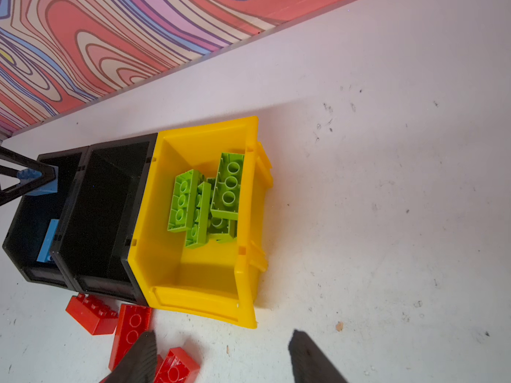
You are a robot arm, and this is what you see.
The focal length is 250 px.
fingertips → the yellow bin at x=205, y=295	14.7 cm.
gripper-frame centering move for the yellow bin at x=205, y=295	1.9 cm to the left / 9.0 cm down.
